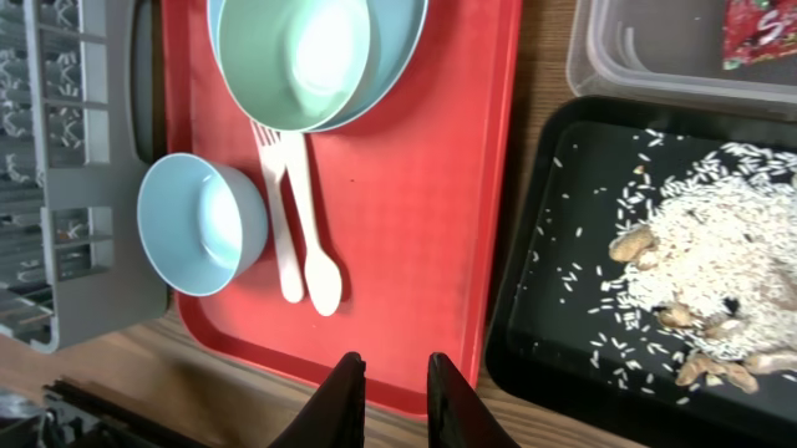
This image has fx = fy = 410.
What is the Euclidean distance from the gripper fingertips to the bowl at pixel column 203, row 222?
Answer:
About 343 mm
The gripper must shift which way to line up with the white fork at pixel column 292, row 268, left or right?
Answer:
Left
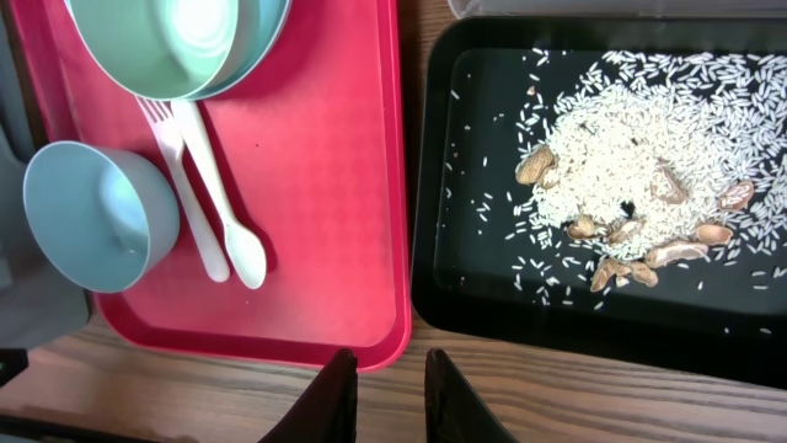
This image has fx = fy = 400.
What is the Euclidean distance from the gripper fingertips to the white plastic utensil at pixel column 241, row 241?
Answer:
About 247 mm
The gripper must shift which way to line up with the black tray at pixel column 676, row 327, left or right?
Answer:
Right
